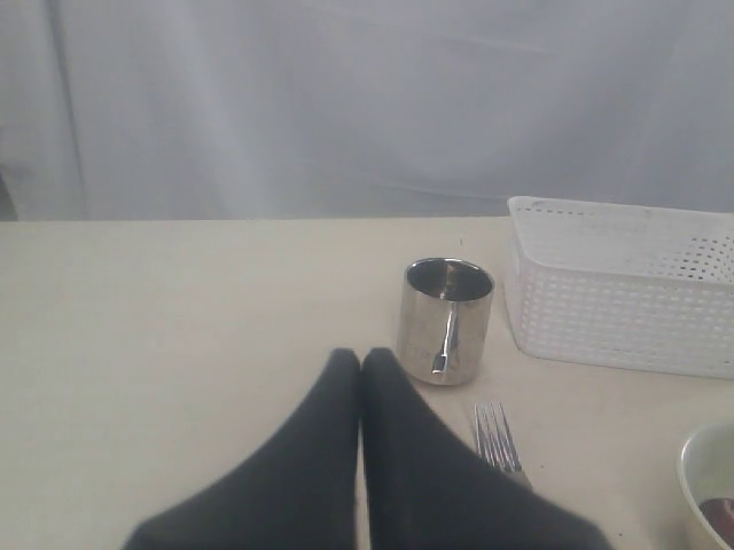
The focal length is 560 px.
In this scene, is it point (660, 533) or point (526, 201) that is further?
point (526, 201)

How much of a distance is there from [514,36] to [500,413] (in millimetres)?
673

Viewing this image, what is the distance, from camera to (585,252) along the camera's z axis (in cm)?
58.5

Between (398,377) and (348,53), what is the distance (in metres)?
0.849

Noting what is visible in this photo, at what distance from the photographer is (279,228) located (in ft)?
2.250

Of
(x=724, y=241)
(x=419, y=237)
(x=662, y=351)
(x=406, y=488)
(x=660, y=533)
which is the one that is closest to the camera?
(x=406, y=488)

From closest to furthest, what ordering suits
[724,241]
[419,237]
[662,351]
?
[662,351], [724,241], [419,237]

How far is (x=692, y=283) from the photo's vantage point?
42.3cm

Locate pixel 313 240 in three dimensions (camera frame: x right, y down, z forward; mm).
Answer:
(-60, -11, 660)

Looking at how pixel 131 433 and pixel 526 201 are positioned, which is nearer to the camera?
pixel 131 433

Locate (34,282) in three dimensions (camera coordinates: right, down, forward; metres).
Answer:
(-0.320, 0.032, 0.554)

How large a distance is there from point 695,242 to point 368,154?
0.529m

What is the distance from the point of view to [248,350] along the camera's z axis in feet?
1.534

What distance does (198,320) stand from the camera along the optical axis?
0.504m

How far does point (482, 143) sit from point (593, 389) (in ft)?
1.938

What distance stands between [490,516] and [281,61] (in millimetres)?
882

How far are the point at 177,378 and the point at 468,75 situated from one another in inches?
27.04

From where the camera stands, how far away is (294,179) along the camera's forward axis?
0.954 metres

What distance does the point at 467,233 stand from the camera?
705 mm

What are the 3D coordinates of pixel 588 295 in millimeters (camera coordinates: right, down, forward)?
(173, 35, 439)

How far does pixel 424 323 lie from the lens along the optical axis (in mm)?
414

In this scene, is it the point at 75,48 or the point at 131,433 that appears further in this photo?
the point at 75,48

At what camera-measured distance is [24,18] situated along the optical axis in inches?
30.39
